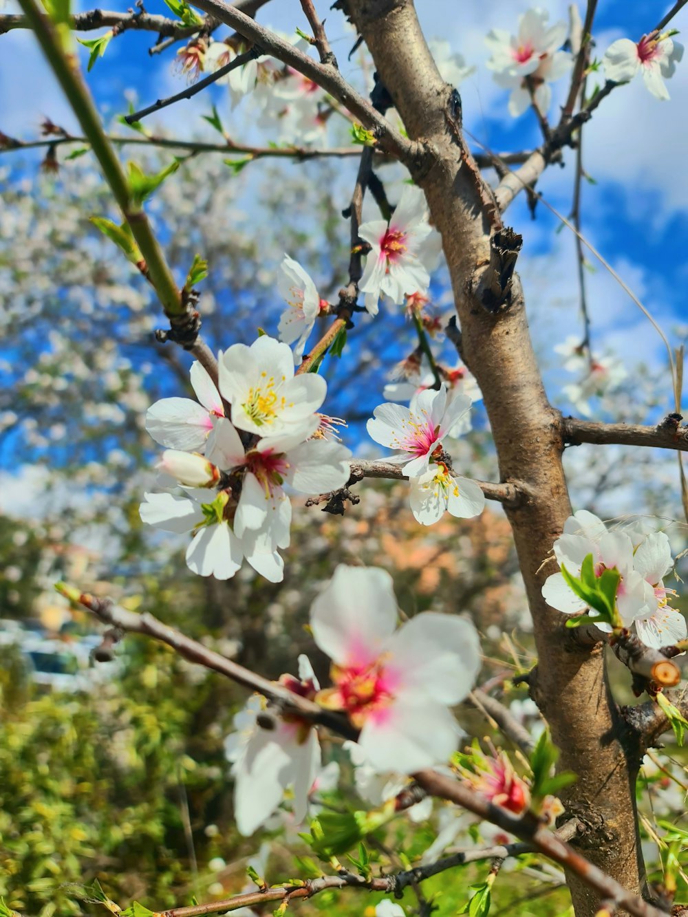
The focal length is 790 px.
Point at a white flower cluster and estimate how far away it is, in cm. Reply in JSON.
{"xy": [241, 459], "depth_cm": 20.5}
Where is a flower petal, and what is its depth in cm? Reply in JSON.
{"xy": [354, 614], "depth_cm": 15.6}
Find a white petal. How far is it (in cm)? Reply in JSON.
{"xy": [260, 781], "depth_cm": 15.5}
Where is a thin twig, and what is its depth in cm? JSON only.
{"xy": [205, 657], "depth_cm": 14.7}
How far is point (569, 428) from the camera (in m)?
0.28
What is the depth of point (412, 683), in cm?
15.1
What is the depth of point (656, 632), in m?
0.24
